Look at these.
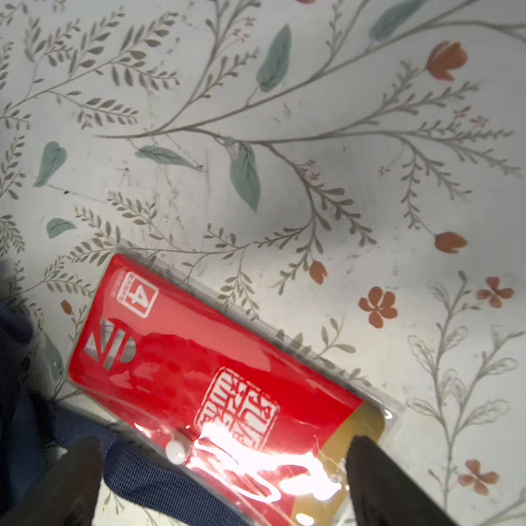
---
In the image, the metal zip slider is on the left.
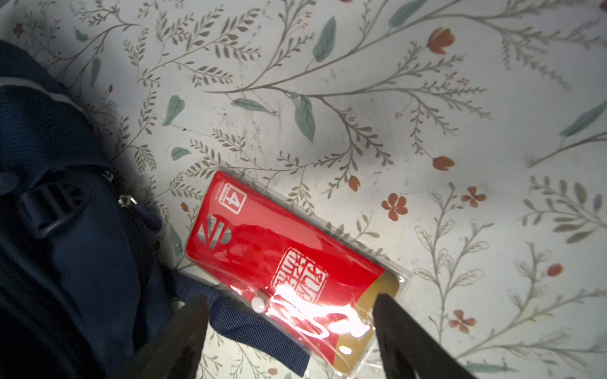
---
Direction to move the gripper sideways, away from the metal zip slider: right.
